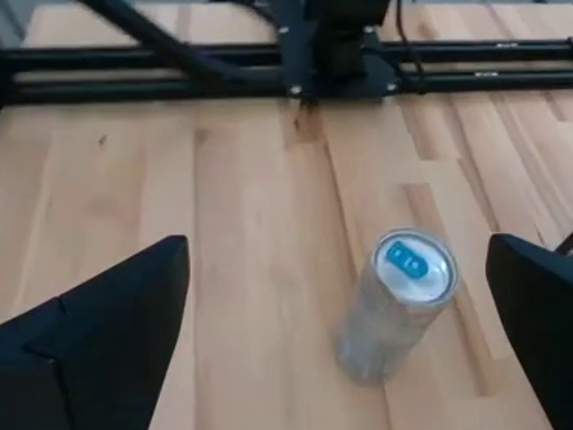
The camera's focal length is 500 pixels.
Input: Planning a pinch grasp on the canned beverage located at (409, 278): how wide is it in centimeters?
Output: 4.6 centimetres
